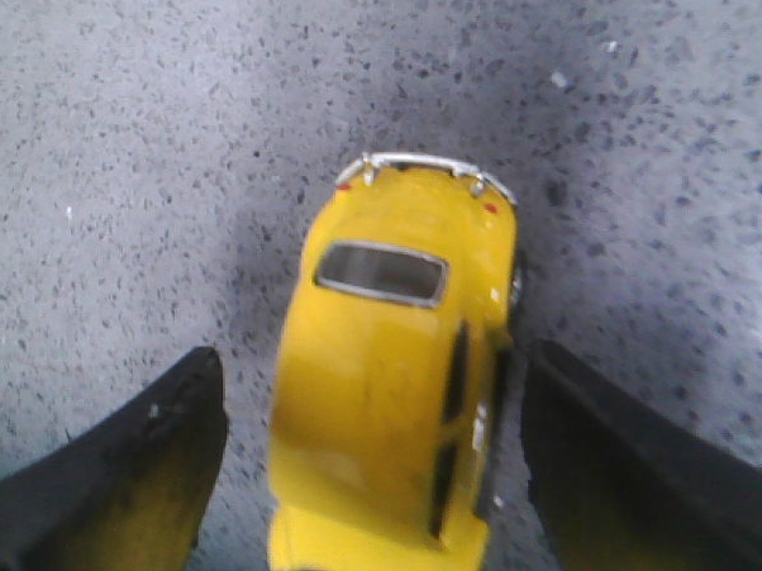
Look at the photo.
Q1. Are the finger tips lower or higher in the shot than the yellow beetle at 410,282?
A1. Lower.

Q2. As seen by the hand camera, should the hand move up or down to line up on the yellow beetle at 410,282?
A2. Up.

